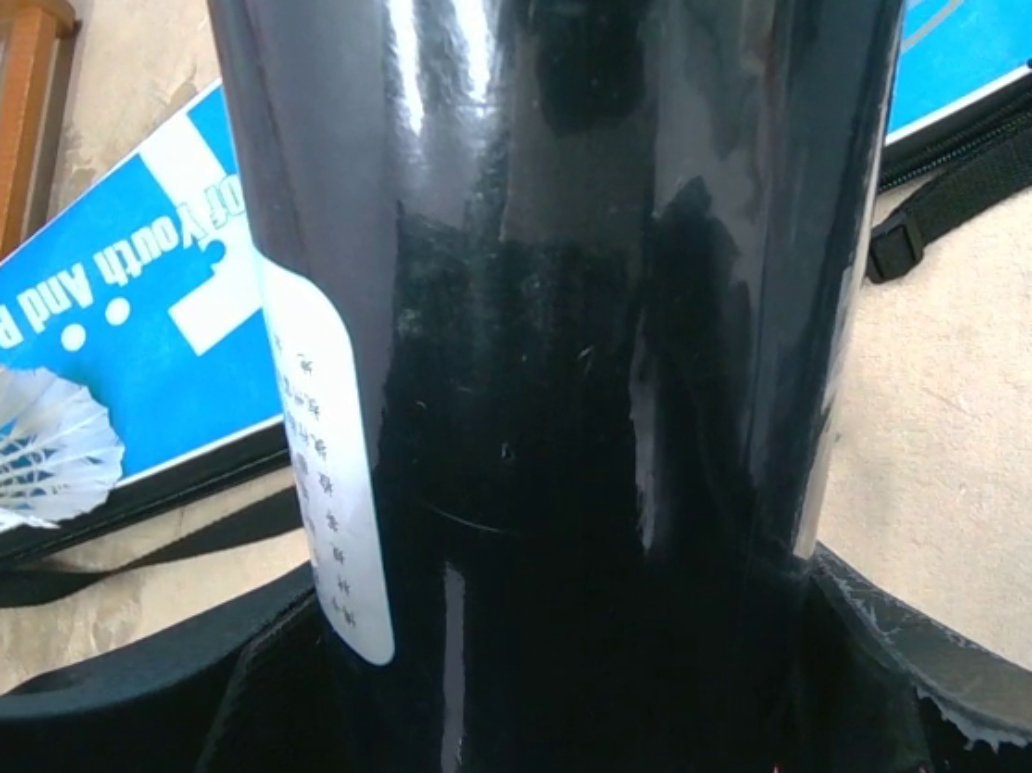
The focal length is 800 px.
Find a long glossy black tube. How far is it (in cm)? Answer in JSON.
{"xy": [562, 136], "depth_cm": 5.6}
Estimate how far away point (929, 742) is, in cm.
7.9
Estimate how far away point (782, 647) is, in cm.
9.5
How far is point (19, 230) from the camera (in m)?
0.398
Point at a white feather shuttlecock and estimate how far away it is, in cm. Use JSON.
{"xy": [21, 466], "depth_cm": 32.0}
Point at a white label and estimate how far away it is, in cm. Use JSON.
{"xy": [310, 343], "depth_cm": 6.9}
